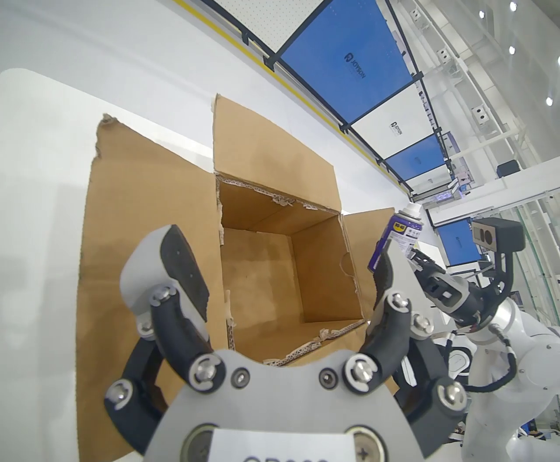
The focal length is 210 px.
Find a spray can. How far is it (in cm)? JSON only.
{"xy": [403, 228], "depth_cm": 28.6}
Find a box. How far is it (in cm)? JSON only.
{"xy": [282, 264], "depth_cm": 50.7}
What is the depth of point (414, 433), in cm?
5.6
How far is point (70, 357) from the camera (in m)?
0.223
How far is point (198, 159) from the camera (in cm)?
43.3
